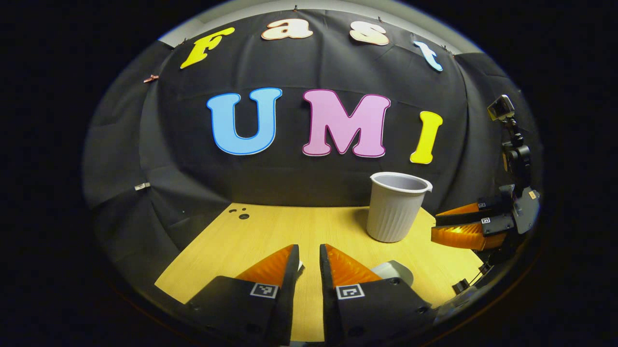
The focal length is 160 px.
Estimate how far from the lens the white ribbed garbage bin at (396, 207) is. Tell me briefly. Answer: Close to 30.5cm.
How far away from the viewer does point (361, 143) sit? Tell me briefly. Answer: Depth: 43.3cm.
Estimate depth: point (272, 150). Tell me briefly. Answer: Somewhere near 45.6cm.
